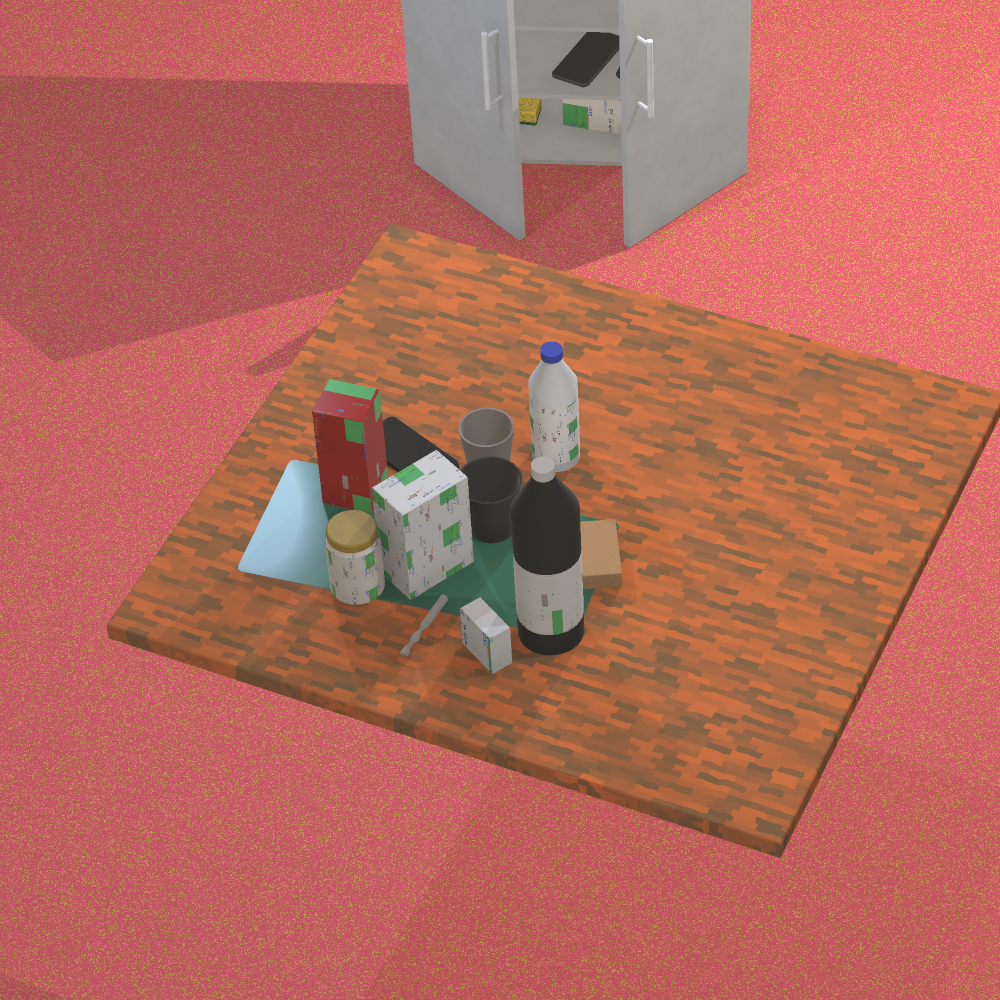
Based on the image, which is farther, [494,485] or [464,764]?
[464,764]

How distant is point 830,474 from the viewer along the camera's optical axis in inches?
182.39

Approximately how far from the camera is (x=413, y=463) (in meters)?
4.451

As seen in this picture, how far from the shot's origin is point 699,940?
4998 mm

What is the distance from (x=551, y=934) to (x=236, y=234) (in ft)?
5.503

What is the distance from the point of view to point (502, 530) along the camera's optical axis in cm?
455.2

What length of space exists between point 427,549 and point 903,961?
104.1 centimetres

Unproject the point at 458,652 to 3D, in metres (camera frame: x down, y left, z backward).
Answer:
(0.200, 0.054, -4.438)

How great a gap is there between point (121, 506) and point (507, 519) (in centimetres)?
130.1

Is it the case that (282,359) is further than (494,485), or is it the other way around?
(282,359)

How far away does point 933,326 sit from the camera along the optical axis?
5.885m

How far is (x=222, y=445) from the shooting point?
5758 millimetres

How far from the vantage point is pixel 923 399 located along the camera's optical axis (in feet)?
15.504

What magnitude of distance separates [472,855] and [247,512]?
0.780m

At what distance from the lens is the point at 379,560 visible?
4467 mm

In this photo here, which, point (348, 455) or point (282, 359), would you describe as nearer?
point (348, 455)

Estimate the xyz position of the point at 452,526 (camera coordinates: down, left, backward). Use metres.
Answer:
(0.035, 0.063, -4.471)

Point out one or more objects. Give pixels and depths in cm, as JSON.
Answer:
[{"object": "cup", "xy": [486, 434], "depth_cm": 464.7}]
